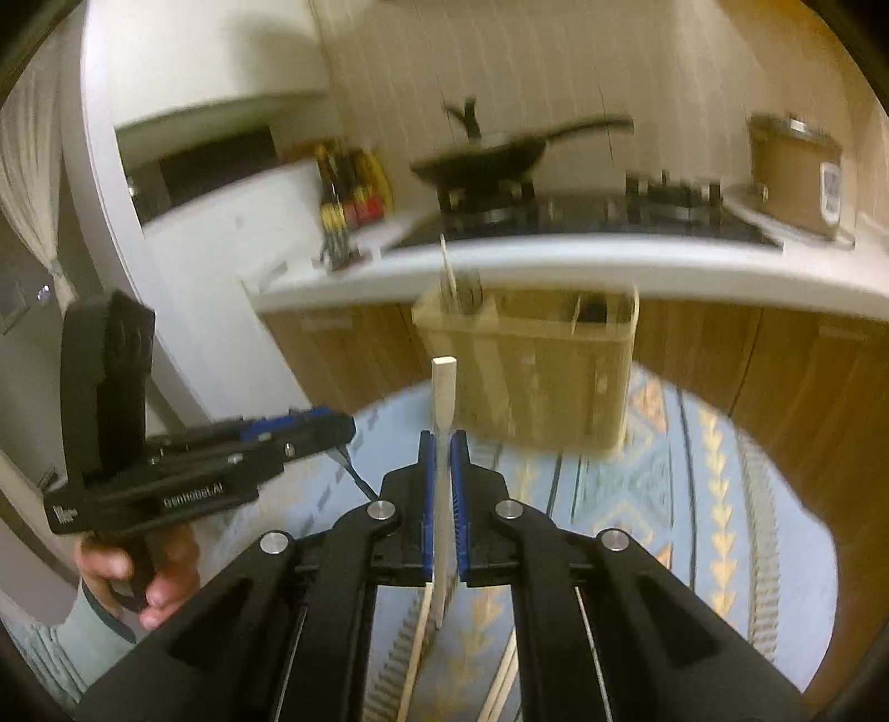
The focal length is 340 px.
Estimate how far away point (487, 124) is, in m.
0.80
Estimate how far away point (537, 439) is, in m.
0.31
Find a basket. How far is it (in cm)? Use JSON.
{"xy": [544, 362], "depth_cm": 24.9}
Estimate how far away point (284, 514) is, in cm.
33.0
